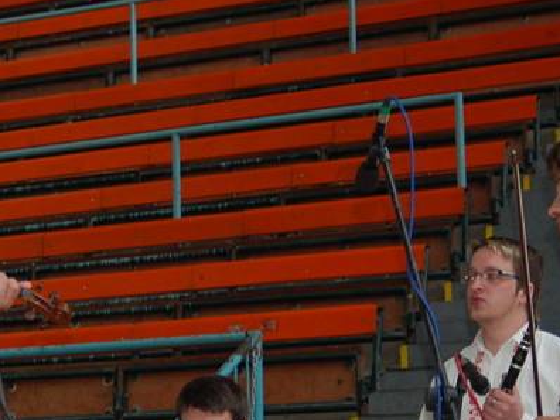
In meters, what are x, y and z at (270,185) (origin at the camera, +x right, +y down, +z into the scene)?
(-0.05, -0.14, 8.12)

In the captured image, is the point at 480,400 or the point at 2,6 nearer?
the point at 480,400

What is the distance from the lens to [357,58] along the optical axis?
9016 millimetres

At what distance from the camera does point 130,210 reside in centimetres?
842

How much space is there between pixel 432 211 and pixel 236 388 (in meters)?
3.10

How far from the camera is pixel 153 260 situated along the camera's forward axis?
804cm

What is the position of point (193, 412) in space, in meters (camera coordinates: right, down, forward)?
(-0.27, 0.63, 4.45)

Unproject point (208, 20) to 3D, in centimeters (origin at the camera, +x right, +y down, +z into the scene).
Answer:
(-51, -135, 1032)

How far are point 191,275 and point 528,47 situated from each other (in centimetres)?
258

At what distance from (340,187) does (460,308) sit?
1.25m

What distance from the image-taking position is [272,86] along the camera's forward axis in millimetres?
9237

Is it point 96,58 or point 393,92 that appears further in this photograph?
point 96,58

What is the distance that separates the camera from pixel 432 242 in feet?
25.0

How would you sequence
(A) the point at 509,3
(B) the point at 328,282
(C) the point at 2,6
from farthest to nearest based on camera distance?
(C) the point at 2,6
(A) the point at 509,3
(B) the point at 328,282

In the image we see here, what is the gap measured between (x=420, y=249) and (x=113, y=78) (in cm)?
357

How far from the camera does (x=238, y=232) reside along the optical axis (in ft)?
25.7

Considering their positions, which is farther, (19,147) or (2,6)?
(2,6)

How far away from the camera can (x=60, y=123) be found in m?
9.60

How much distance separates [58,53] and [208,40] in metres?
1.39

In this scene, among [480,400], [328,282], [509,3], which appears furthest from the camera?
[509,3]

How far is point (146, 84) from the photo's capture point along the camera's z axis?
9.46 m

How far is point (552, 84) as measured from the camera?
830 centimetres

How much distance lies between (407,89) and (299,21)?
1.37m
